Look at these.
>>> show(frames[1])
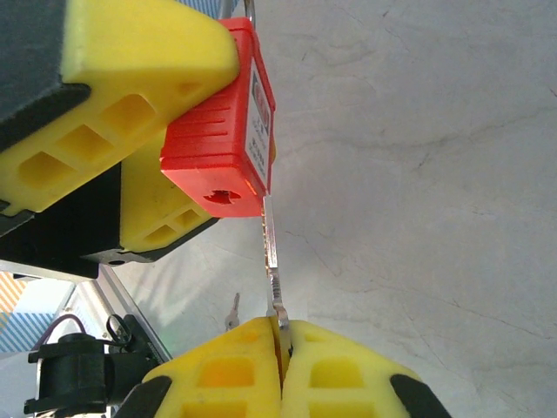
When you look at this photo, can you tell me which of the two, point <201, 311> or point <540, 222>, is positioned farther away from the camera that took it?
point <201, 311>
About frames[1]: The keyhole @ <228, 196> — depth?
10.1 centimetres
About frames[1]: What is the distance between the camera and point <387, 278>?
32.0 centimetres
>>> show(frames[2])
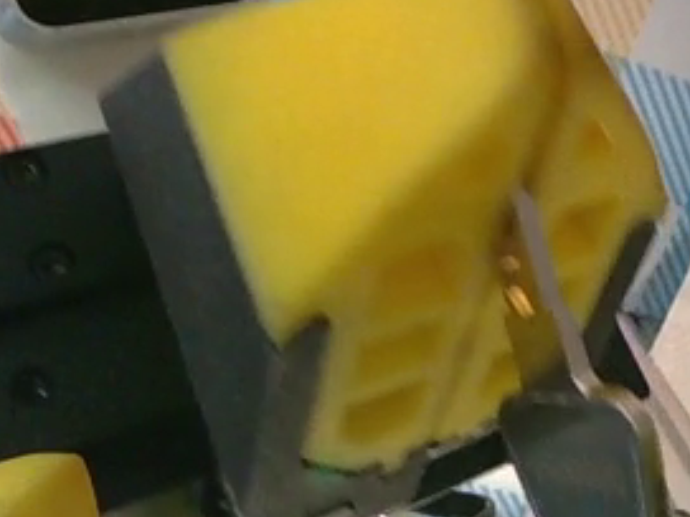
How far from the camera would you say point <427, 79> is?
8.7 centimetres
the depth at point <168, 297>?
12.1 centimetres
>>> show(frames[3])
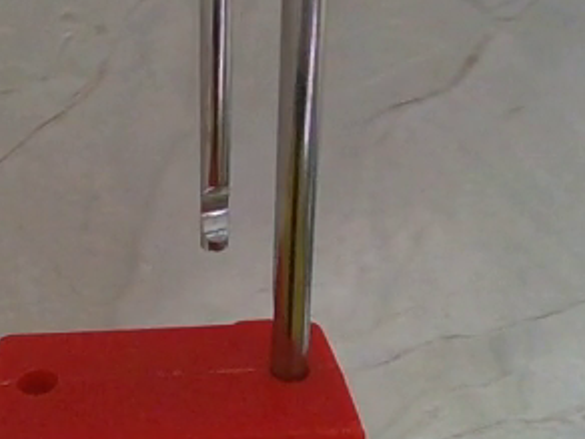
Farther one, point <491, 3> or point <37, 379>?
point <491, 3>
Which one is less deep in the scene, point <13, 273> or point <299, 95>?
point <299, 95>
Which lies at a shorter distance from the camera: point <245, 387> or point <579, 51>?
point <245, 387>
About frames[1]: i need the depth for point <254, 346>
7.6 centimetres
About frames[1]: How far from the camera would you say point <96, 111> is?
7.1 centimetres
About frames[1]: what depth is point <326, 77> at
43.3 centimetres
